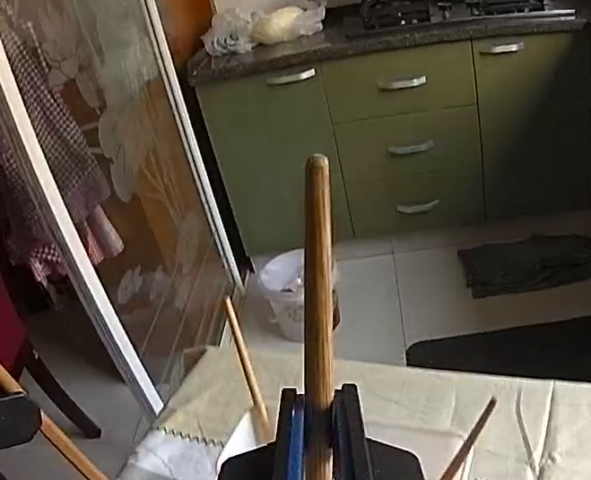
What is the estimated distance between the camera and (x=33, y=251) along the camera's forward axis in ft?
4.328

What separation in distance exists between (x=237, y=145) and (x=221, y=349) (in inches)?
48.54

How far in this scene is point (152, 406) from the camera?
114.7 cm

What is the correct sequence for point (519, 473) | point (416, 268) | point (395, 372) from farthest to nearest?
point (416, 268)
point (395, 372)
point (519, 473)

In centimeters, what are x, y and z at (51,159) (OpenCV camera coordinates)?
(-44.7, -15.2, 94.2)

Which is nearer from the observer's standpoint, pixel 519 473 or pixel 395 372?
pixel 519 473

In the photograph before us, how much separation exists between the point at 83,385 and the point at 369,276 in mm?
1065

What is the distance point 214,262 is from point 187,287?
11.08 inches

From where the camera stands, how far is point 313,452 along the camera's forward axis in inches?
4.62

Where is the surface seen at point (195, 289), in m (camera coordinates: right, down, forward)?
(-0.289, 0.142, 1.584)

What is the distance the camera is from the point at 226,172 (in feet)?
6.101

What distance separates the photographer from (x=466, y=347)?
1.520m

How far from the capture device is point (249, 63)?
1647 mm

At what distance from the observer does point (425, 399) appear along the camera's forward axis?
51.4cm

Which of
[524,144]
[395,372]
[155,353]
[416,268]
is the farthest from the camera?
[416,268]

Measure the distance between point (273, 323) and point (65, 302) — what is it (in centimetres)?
101.3

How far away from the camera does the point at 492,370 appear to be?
141.5cm

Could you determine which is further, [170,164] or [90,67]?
[170,164]

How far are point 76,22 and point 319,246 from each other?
1158 millimetres

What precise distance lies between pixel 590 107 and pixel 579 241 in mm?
471

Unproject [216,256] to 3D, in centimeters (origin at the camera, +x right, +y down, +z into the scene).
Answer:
(-26.2, 5.4, 182.9)

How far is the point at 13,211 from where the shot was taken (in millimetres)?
1233

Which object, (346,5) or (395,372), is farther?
(346,5)
